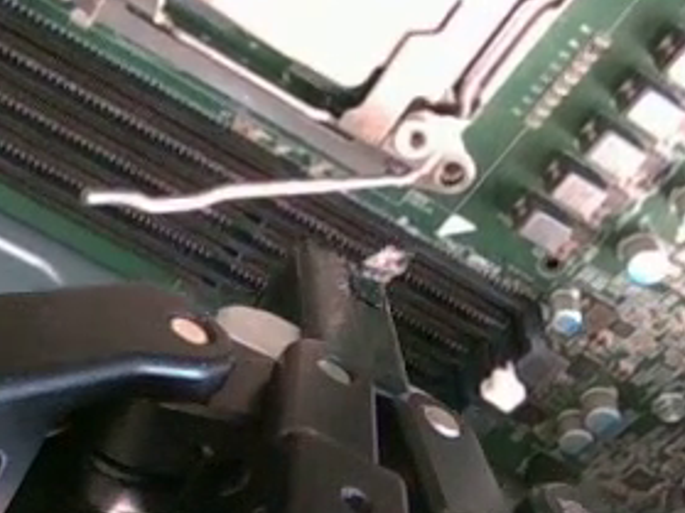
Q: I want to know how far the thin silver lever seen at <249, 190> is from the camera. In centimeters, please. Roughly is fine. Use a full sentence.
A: The thin silver lever seen at <249, 190> appears at a camera distance of 21 centimeters.
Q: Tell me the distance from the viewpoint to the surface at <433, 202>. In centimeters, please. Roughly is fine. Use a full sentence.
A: The surface at <433, 202> has a depth from the camera of 21 centimeters.
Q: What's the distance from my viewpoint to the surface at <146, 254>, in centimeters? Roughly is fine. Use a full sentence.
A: In camera coordinates, the surface at <146, 254> has a depth of 22 centimeters.
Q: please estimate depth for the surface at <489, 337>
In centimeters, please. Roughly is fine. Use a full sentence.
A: The distance from the camera to the surface at <489, 337> is 23 centimeters.
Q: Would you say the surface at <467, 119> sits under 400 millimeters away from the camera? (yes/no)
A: Yes.
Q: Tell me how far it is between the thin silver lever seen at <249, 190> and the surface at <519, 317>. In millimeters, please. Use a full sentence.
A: The straight-line distance between the thin silver lever seen at <249, 190> and the surface at <519, 317> is 65 millimeters.
